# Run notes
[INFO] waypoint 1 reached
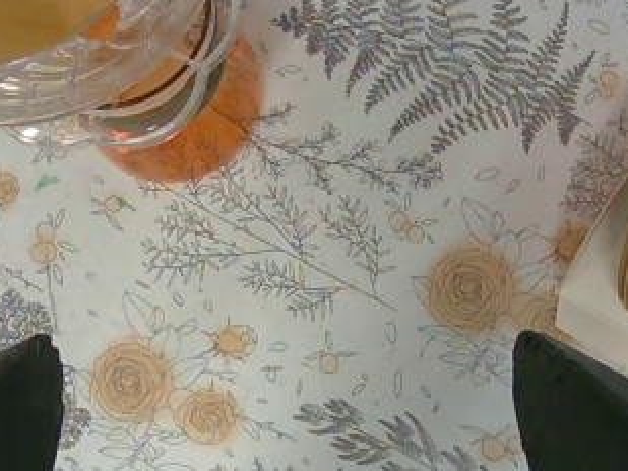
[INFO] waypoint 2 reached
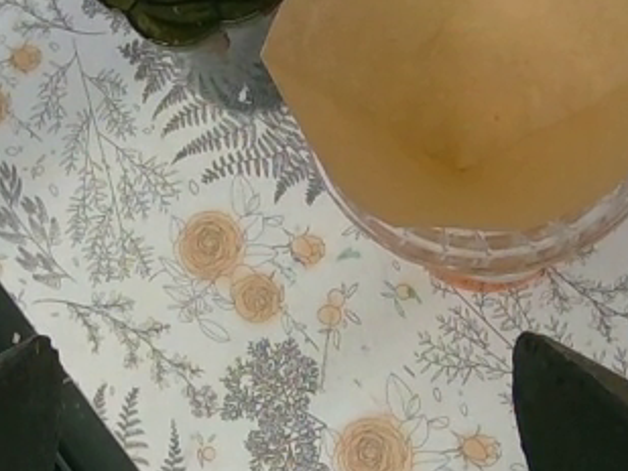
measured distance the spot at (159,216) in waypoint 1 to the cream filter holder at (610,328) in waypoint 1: 226 mm
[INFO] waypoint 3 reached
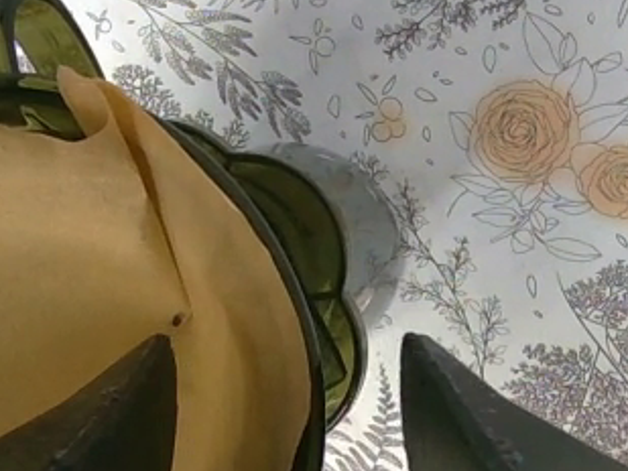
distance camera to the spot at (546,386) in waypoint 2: 132 mm
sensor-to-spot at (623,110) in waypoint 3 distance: 301 mm
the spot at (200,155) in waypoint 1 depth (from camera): 394 mm
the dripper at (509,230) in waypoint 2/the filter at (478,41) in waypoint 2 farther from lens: the filter
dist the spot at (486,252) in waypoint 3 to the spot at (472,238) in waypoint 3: 8 mm
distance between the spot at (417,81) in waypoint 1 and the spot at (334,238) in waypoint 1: 88 mm
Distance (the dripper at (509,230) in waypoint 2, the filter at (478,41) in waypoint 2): 88 mm
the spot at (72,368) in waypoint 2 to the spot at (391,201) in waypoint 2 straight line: 316 mm
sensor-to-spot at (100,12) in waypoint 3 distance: 342 mm
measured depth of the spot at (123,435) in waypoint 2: 449 mm
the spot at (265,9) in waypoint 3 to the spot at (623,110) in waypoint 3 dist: 145 mm
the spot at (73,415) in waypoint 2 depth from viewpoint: 460 mm
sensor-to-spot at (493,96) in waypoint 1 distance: 396 mm
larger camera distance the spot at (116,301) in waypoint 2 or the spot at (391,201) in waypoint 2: the spot at (116,301) in waypoint 2
